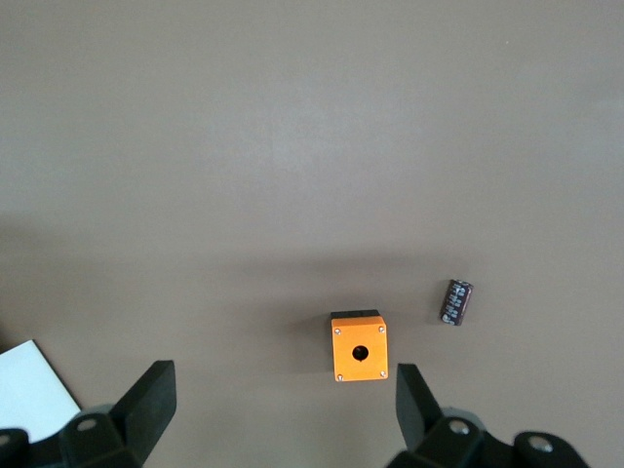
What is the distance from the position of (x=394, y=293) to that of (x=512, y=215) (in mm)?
204

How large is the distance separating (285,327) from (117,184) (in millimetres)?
319

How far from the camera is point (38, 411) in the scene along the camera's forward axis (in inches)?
20.32

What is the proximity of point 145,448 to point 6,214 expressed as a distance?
0.58 meters

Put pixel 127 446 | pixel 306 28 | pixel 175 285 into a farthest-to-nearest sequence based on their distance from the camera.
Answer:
pixel 175 285 > pixel 306 28 > pixel 127 446

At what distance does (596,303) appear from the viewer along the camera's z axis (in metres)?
0.56

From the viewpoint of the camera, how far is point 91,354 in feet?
1.87

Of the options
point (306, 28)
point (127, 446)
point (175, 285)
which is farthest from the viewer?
point (175, 285)

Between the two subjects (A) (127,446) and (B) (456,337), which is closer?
(A) (127,446)

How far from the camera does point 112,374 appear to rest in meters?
0.57

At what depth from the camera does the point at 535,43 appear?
0.51 m

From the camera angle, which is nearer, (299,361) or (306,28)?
(306,28)

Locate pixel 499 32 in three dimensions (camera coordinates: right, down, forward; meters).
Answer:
(0.253, -0.277, 0.511)

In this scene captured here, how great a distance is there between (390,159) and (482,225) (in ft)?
0.54

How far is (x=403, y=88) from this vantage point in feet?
1.71

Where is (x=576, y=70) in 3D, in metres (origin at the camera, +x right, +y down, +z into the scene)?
(0.362, -0.228, 0.516)

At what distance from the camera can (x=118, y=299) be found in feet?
1.83

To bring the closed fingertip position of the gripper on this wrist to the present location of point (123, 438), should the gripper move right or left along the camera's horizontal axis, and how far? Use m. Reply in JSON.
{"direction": "left", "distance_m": 0.047}

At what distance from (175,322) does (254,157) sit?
27.1 centimetres

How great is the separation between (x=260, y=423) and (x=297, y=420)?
0.190 feet

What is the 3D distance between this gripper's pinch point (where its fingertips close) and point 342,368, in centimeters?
37.1

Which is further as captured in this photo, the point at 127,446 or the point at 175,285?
the point at 175,285

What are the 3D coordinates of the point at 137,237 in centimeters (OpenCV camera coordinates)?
(-25.7, 0.3, 54.7)

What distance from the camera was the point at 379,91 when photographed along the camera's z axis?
1.709ft

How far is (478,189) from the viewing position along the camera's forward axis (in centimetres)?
53.8

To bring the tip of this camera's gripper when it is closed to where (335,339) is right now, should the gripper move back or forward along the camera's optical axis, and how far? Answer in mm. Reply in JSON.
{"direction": "forward", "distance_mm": 343}

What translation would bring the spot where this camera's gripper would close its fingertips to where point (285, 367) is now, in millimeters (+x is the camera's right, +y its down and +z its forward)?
(-34, 140, 408)
